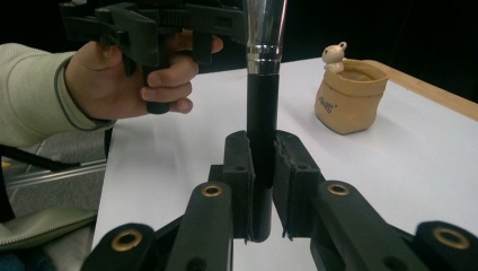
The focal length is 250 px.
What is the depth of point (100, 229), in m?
0.220
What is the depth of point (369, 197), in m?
0.244
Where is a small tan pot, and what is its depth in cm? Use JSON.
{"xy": [352, 88], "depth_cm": 29.1}
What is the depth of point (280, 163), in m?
0.083
